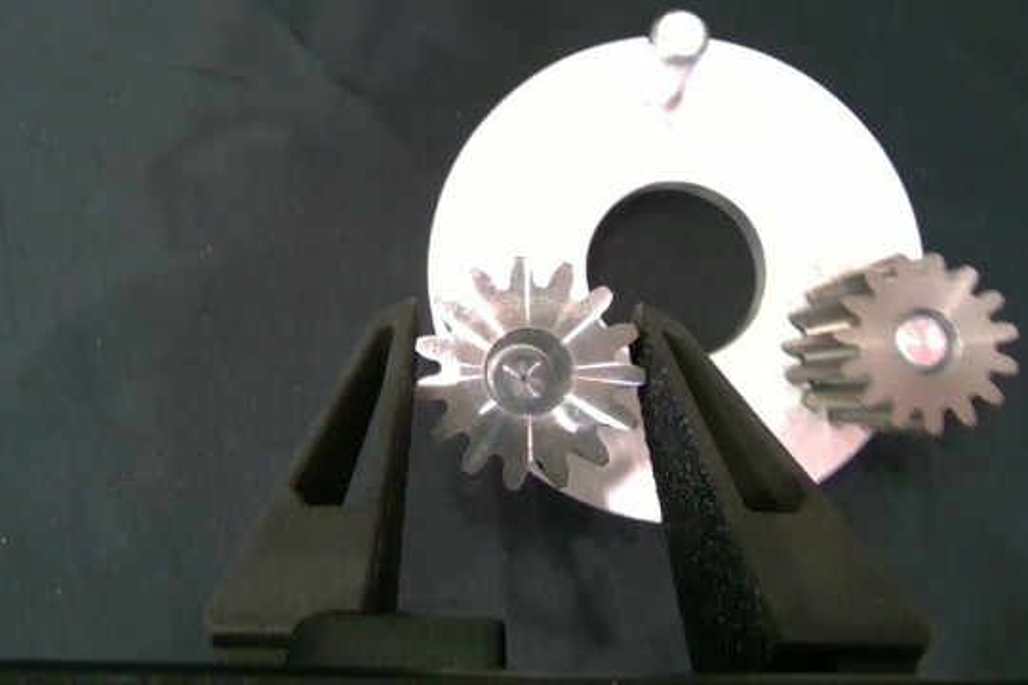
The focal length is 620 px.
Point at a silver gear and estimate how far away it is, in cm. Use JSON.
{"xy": [530, 381], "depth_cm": 11.1}
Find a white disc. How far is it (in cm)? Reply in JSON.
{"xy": [762, 145], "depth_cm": 16.9}
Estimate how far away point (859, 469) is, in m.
0.17
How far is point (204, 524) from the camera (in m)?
0.17
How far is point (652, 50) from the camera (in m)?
0.15
